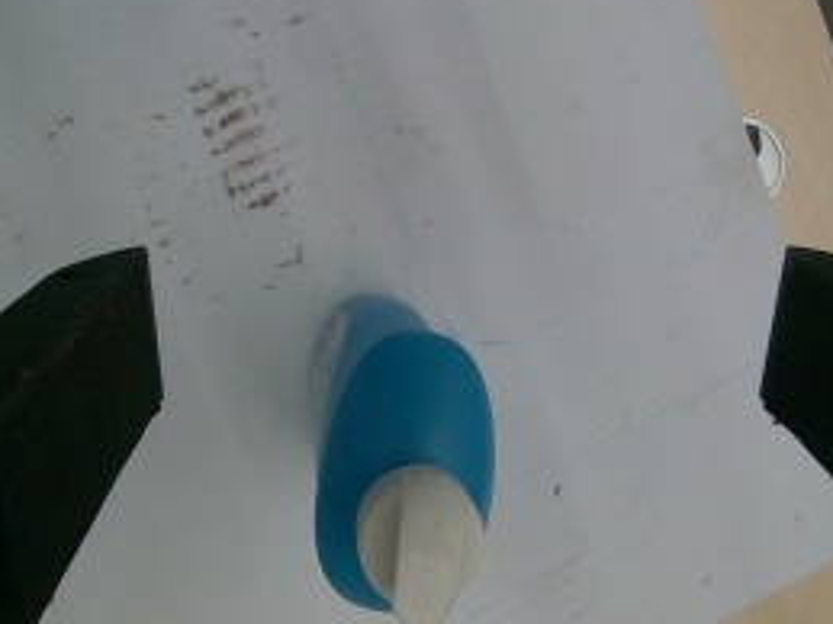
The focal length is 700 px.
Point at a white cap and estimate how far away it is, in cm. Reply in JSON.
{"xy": [422, 529], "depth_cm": 17.2}
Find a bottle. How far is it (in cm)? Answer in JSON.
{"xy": [397, 387], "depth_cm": 20.6}
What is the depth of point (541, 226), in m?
0.38
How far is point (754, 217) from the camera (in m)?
0.40
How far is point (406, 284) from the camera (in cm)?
37.1
